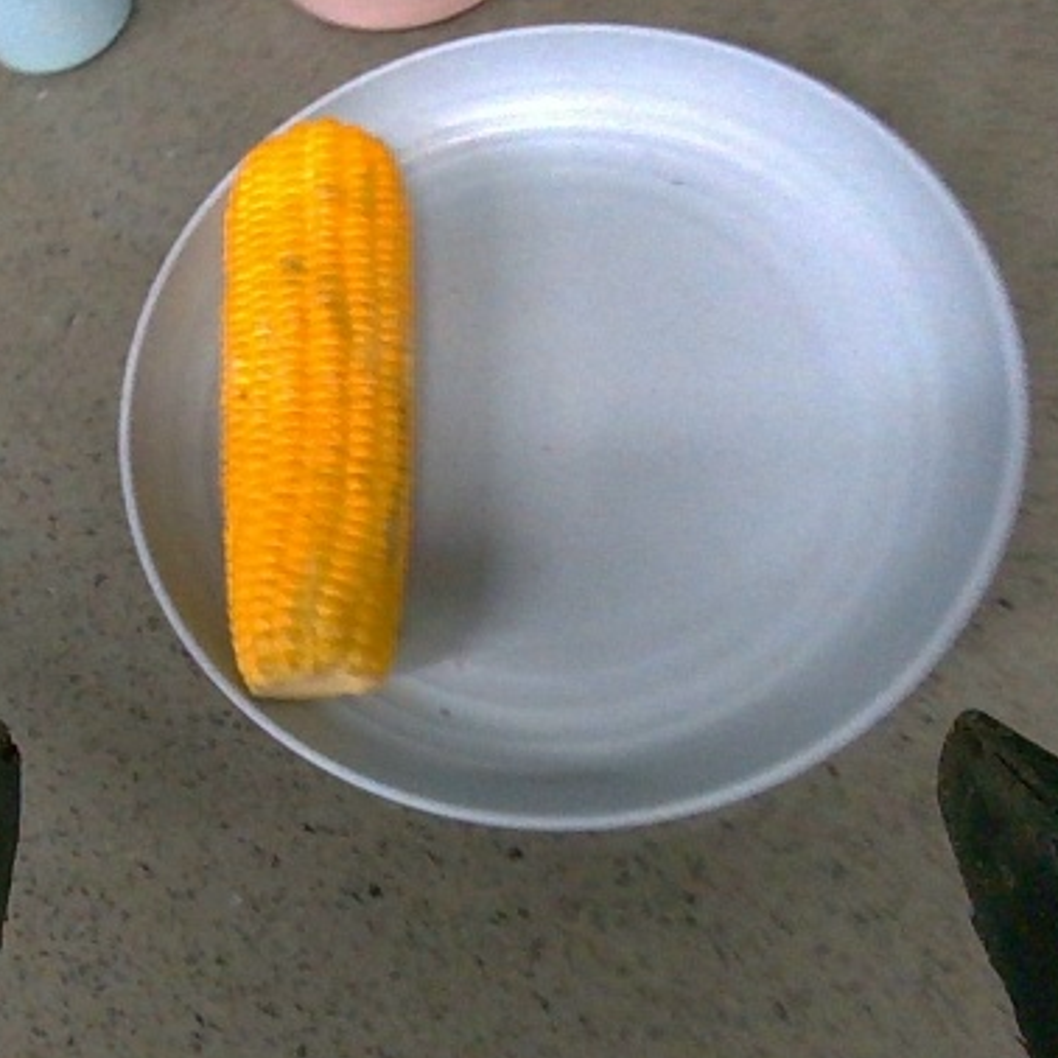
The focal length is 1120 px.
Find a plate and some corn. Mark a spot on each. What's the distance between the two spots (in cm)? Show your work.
Plate: pixel (723, 359), depth ≈ 29.9 cm
Corn: pixel (317, 303), depth ≈ 27.6 cm
Offset in the image plane ≈ 10.8 cm
Depth offset = 29.9 - 27.6 = 2.3 cm
Distance = sqrt(offset in the image plane^2 + depth offset^2) = sqrt(10.8^2 + 2.3^2) = 11.0 cm
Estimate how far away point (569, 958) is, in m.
0.255
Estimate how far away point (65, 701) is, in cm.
30.0
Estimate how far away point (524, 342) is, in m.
0.311
